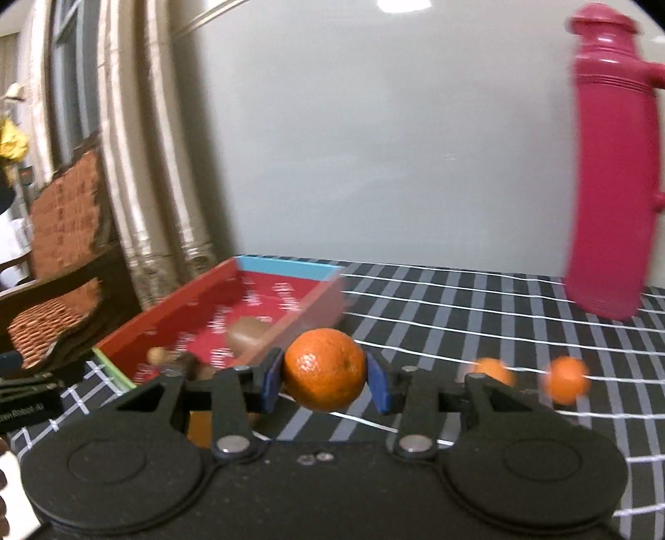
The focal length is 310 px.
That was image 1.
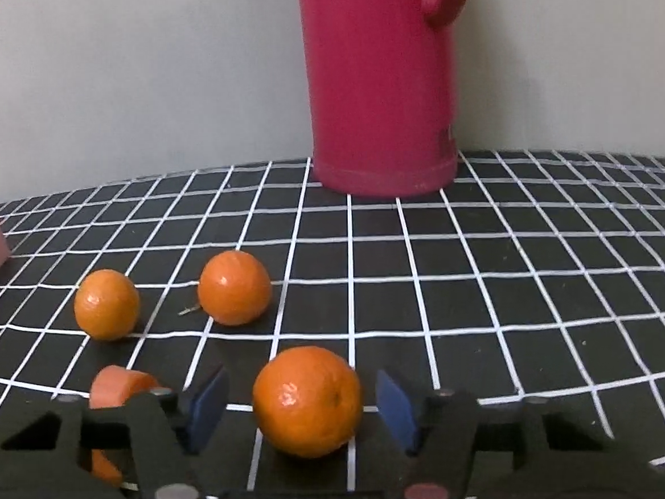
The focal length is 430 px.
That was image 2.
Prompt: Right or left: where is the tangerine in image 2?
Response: Left.

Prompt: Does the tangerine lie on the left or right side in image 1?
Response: Right.

